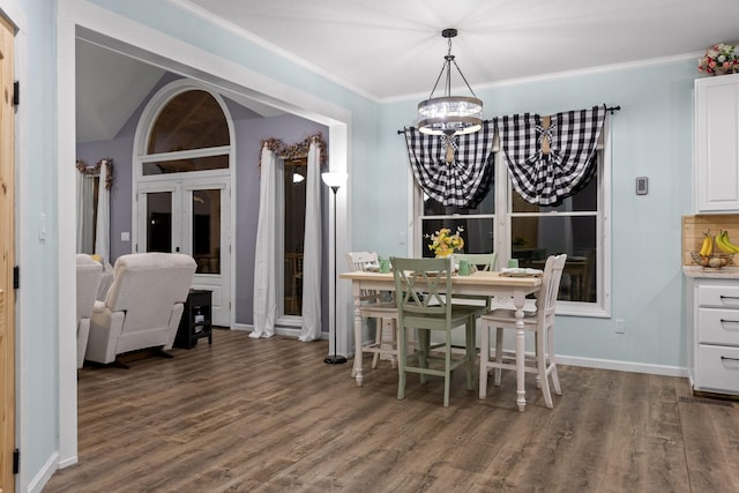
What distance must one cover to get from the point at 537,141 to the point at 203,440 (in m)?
3.80

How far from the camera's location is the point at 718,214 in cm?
430

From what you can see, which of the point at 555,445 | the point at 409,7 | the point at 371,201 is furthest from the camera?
the point at 371,201

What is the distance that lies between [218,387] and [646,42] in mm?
4213

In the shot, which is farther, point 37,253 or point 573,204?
point 573,204

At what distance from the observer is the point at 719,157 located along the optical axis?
418cm

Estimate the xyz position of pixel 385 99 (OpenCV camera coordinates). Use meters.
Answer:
(0.17, -1.56, 6.00)

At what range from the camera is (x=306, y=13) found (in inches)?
149

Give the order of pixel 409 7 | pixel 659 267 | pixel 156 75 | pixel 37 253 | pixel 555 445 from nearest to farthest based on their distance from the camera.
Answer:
pixel 37 253, pixel 555 445, pixel 409 7, pixel 659 267, pixel 156 75

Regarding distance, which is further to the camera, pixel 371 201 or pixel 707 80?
pixel 371 201

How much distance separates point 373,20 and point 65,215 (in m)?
2.39

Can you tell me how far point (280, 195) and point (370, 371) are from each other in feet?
9.02

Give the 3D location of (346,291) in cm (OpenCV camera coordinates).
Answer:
(-22, 44, 554)

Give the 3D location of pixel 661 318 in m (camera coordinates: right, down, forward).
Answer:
(2.45, 0.60, 4.73)

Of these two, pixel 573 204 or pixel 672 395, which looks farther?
pixel 573 204

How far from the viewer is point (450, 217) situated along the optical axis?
5.78m

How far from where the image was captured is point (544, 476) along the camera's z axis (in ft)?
8.78

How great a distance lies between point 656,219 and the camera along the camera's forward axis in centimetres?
473

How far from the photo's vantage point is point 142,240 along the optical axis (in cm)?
770

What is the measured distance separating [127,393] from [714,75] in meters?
5.06

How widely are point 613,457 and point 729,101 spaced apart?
2.87 meters

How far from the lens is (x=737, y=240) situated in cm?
444

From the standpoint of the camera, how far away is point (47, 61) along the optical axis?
2631mm
